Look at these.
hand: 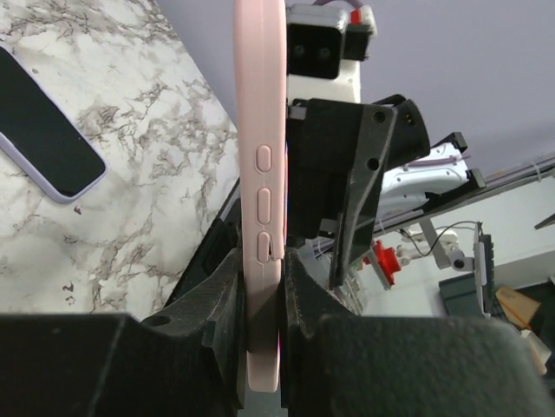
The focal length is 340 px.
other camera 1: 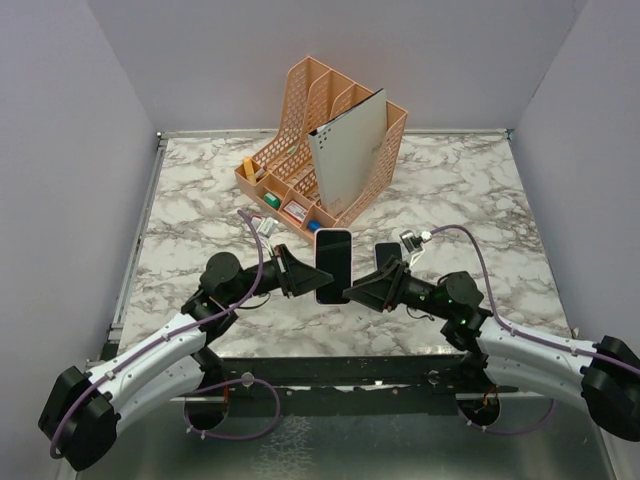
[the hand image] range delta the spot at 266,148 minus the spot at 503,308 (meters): -2.406
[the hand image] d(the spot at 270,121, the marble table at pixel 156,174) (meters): 0.413
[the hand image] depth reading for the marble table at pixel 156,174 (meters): 0.462
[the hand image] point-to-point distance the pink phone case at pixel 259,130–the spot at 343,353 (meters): 0.065
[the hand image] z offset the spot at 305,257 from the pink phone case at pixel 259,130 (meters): 0.721
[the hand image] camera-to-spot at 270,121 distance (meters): 0.085
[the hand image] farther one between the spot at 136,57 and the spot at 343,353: spot at 136,57
